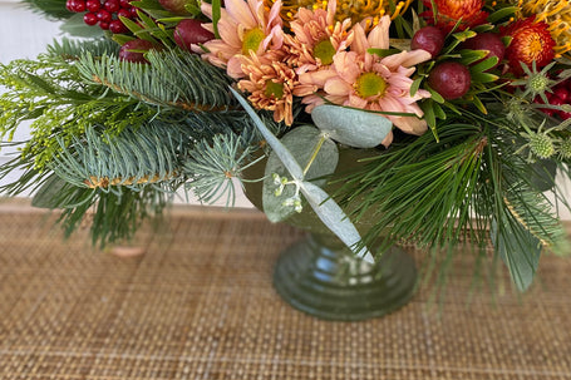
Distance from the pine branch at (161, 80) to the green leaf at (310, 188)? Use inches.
Approx. 4.4 inches.
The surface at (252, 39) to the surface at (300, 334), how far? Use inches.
Approx. 10.9 inches.
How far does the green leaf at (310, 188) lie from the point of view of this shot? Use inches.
Approx. 18.5 inches.
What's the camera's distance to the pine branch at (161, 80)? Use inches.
Approx. 19.5 inches.
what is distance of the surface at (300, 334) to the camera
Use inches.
Approx. 25.9 inches.
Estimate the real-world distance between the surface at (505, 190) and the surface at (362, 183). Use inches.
Approx. 3.3 inches.
